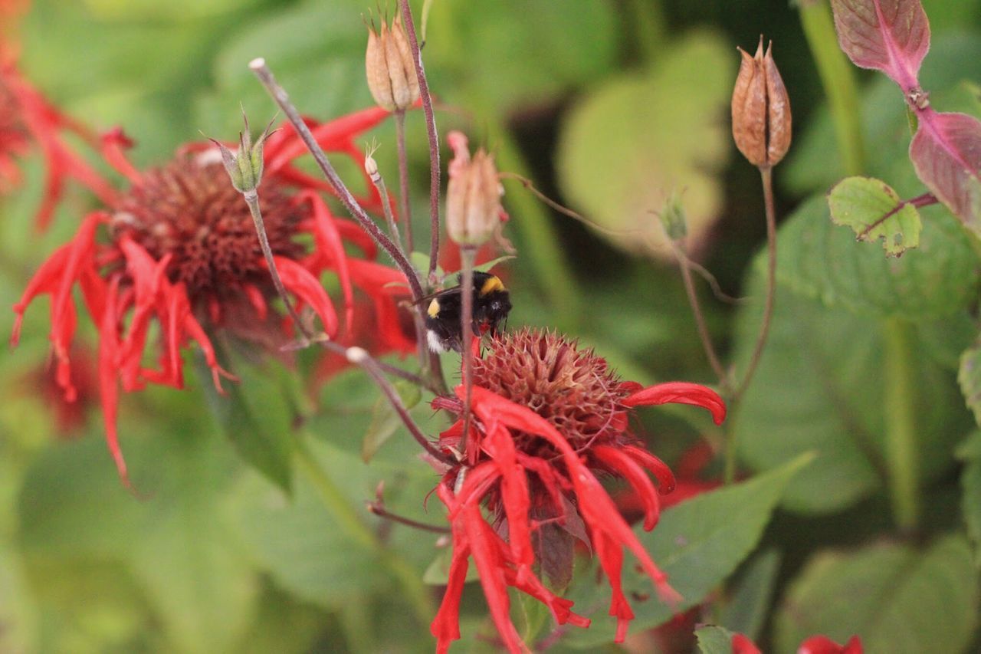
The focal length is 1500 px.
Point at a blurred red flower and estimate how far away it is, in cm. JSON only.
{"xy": [206, 262], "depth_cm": 27.4}
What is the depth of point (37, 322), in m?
0.370
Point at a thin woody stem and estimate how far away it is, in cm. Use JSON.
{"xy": [333, 175], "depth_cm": 20.4}
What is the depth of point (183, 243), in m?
0.280
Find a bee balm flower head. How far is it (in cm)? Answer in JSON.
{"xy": [549, 476], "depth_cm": 20.8}
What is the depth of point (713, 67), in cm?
38.8
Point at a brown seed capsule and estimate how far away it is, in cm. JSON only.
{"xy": [760, 109], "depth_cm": 21.8}
